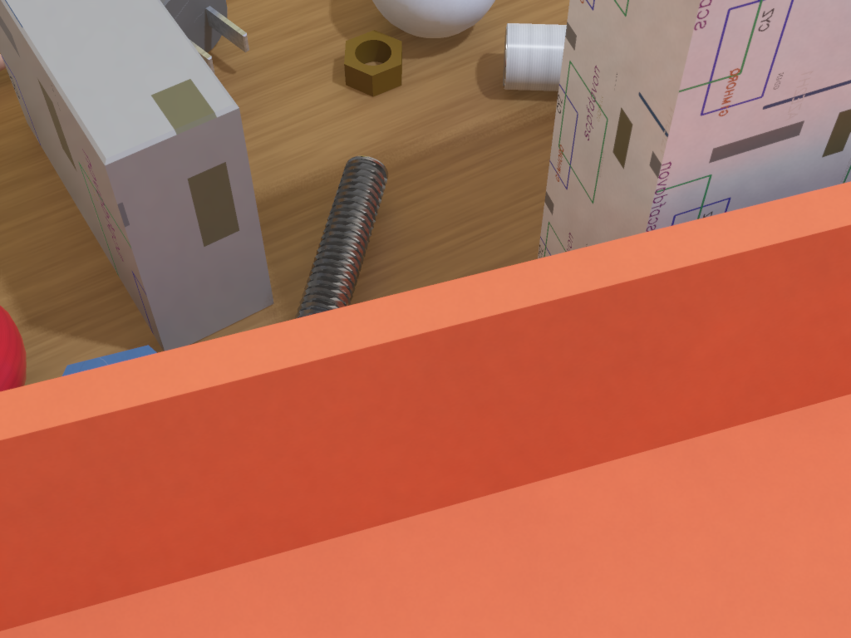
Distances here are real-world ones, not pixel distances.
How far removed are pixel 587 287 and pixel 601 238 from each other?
0.144ft

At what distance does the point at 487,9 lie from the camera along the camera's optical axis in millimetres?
349

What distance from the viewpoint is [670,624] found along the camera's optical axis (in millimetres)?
258

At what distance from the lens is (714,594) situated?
26.2cm

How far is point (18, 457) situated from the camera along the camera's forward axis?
0.207 metres

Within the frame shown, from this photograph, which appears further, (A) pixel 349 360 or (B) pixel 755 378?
(B) pixel 755 378

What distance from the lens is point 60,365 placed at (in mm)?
298

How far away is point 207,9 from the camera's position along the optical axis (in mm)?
345

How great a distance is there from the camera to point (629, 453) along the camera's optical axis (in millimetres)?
280

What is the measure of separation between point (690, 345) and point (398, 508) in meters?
0.072

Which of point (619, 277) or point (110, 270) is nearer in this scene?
point (619, 277)

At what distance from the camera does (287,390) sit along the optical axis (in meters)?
0.215

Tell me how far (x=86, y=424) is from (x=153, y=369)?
14 mm

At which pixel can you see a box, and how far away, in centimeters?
[144, 155], 24.5 centimeters

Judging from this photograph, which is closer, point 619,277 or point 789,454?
point 619,277

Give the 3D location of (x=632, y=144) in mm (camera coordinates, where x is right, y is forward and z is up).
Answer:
(39, 230, 33)

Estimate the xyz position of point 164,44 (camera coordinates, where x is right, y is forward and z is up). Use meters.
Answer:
(-0.055, 0.259, 0.058)

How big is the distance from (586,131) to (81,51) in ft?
0.352
